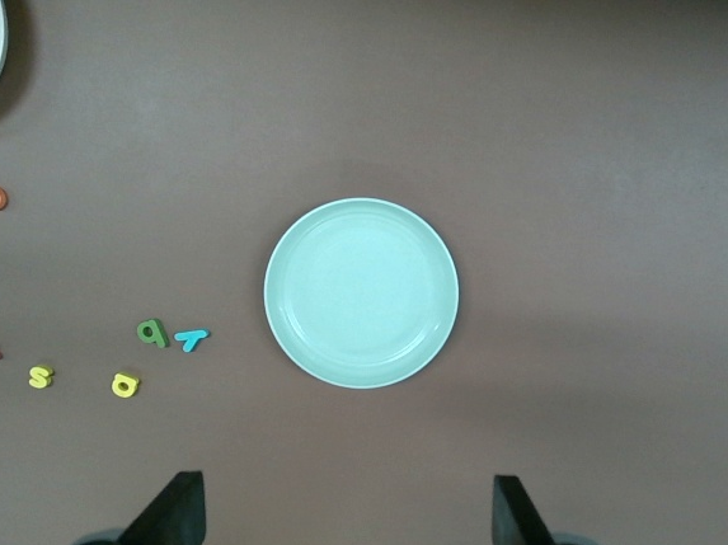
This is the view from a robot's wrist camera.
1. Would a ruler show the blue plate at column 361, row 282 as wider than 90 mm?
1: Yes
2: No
1: Yes
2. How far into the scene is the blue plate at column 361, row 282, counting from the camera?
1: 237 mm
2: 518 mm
2: 518 mm
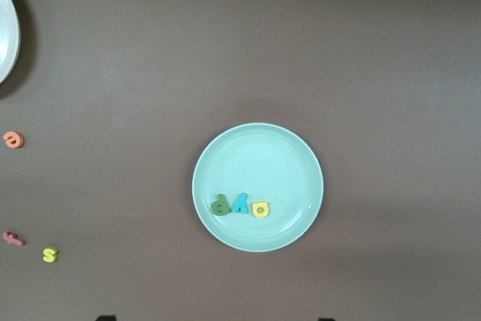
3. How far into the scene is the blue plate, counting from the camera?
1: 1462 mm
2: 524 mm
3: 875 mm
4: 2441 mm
2: 524 mm
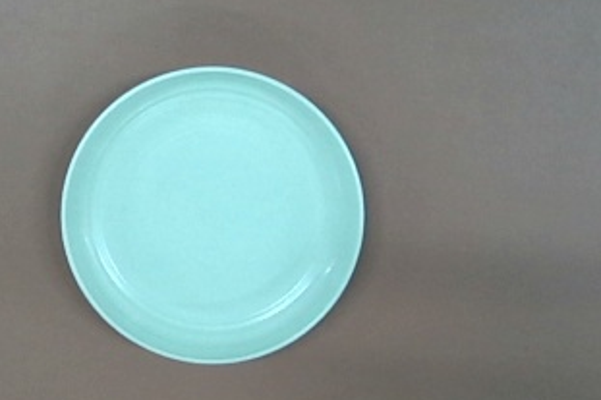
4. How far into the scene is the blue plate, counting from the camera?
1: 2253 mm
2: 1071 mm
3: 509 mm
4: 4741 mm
3: 509 mm
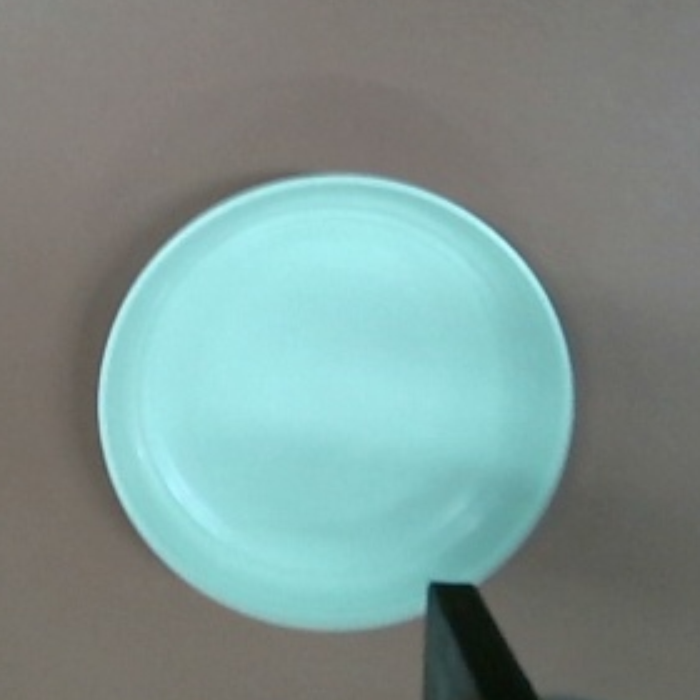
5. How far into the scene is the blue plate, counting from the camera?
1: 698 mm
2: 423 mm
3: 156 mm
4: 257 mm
2: 423 mm
